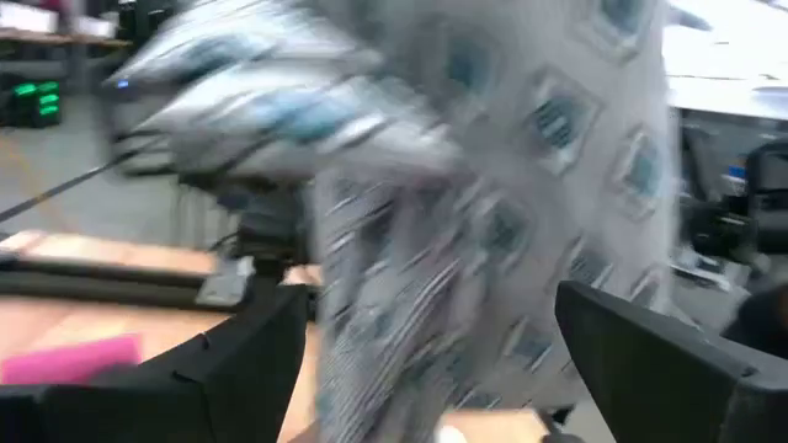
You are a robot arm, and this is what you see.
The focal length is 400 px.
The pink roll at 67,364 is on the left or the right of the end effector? Looks like left.
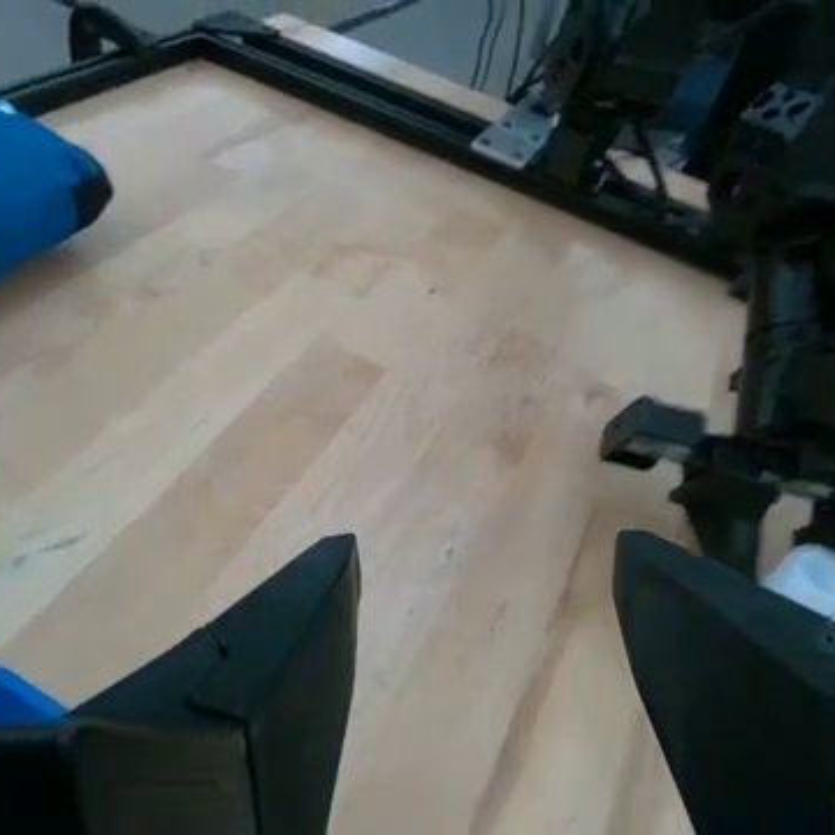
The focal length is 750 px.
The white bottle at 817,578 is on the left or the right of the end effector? Looks like right.
